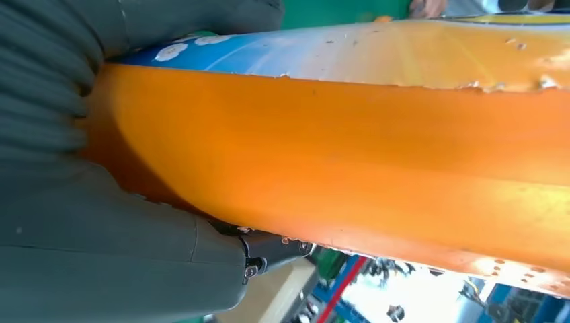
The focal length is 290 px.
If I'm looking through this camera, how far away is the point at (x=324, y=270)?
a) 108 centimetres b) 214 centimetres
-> b) 214 centimetres
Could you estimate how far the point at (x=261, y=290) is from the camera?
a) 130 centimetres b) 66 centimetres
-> b) 66 centimetres
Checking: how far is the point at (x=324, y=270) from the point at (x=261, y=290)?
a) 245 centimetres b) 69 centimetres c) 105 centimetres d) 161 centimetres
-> d) 161 centimetres
